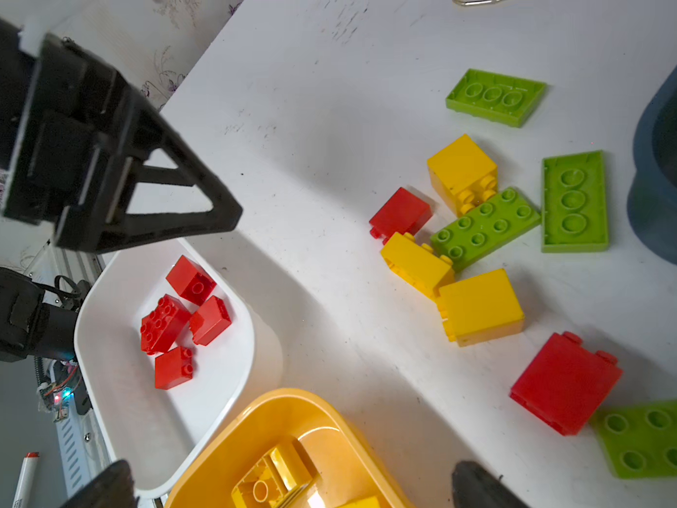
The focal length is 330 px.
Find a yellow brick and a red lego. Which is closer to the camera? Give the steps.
Yellow brick: at (464, 171), depth ≈ 23.5 cm
Red lego: at (562, 388), depth ≈ 16.9 cm
Depths: 16.9 < 23.5
Closer to the camera: red lego
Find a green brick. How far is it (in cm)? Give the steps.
Pixel: (506, 216)
Edge pixels: (472, 209), (497, 249)
Span in the image = √((497 − 472)² + (249 − 209)²) = 47 px
Actual span ≈ 3.3 cm
Distance = focal length × actual span / span in the image = 330 × 3.3 / 47 = 23.2 cm
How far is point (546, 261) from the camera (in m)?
0.218
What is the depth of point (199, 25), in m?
0.609
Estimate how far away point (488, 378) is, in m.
0.213
